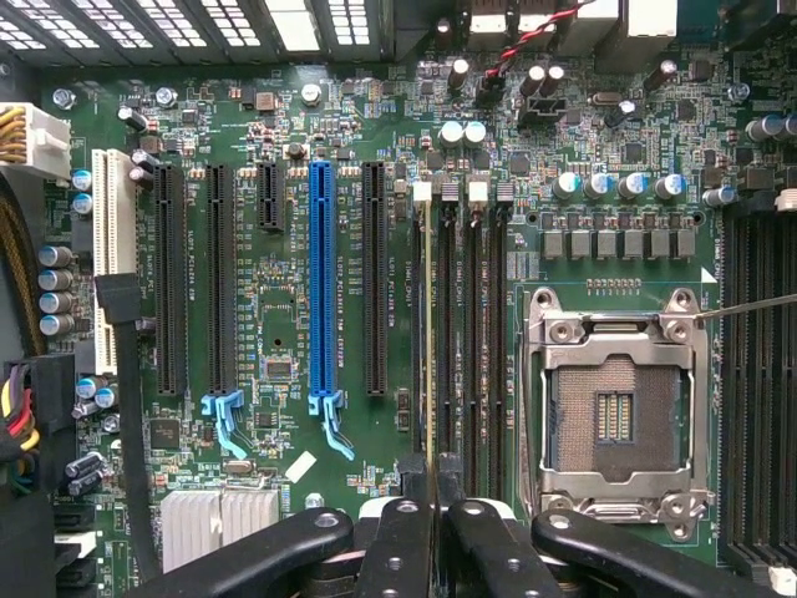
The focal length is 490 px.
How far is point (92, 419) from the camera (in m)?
0.199
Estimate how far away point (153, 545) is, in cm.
19.9
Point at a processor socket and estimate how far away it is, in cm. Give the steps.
Position in the image: (618, 416)
Opposite edges: (521, 414), (707, 415)
Size in pixels = sqrt((707 - 521)^2 + (415 - 414)^2) = 186 px
Actual size: about 7.6 cm
Distance = focal length * actual size / size in pixels = 490 * 7.6 / 186 = 20.0 cm
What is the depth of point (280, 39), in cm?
17.9
